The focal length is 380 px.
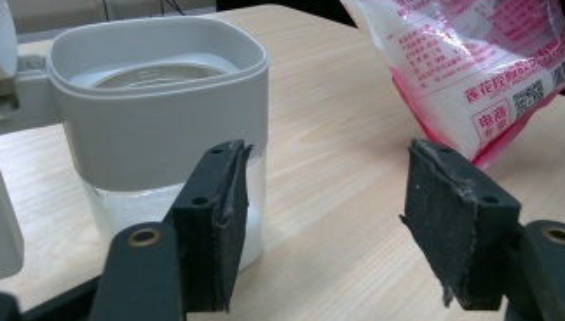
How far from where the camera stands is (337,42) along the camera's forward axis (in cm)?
47.7

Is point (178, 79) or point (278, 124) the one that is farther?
point (278, 124)

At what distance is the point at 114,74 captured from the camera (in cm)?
16.0

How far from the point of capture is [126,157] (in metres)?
0.122

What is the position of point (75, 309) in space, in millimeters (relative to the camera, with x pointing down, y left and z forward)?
(25, 35, 67)

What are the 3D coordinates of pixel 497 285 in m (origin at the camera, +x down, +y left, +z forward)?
(0.024, -0.042, 0.073)

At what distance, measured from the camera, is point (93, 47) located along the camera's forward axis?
0.155 meters

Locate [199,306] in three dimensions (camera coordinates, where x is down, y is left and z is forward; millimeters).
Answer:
(29, 17, 79)

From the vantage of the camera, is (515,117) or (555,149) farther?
(555,149)

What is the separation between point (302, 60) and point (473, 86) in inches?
9.13

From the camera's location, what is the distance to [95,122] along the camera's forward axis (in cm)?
11.5

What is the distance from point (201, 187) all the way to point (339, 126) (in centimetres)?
23.5

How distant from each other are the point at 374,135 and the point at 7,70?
0.790ft

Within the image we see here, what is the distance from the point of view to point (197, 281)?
0.252 ft

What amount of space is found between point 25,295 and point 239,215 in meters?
0.141

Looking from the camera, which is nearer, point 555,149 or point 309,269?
point 309,269

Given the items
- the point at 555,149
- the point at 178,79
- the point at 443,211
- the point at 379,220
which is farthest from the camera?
the point at 555,149

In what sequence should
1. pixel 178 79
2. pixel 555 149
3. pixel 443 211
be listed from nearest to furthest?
1. pixel 443 211
2. pixel 178 79
3. pixel 555 149

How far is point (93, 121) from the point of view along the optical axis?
4.53 inches

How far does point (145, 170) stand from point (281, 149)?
155mm

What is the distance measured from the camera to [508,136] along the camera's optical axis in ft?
0.783

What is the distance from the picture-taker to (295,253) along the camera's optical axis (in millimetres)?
195

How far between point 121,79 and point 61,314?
11.8 centimetres
